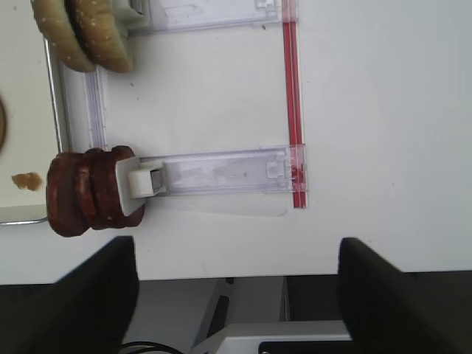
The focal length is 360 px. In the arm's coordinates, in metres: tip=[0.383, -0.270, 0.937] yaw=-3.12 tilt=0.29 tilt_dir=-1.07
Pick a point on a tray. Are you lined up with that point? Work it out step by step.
Tray: pixel (37, 136)
Spot straight below the gripper: (266, 180)
Offset right in the picture ≈ -0.191 m
Offset up in the picture ≈ 0.034 m
Picture right, in the arm's axes = (cos(yaw), sin(yaw)) = (cos(-3.12), sin(-3.12)) = (-1.000, -0.022)
Picture up, in the arm's axes = (-sin(yaw), cos(yaw)) = (0.022, -1.000)
Move = offset right · picture right + offset up · picture up = -0.191 · (-1.000, -0.022) + 0.034 · (0.022, -1.000) = (0.192, -0.030) m
Goal = tip + move = (0.383, -0.270) + (0.192, -0.030) = (0.575, -0.300) m
Distance to move = √(0.192² + (-0.030)²) = 0.194 m
Lined up (within 0.02 m)? 0.194 ≥ 0.02, so no
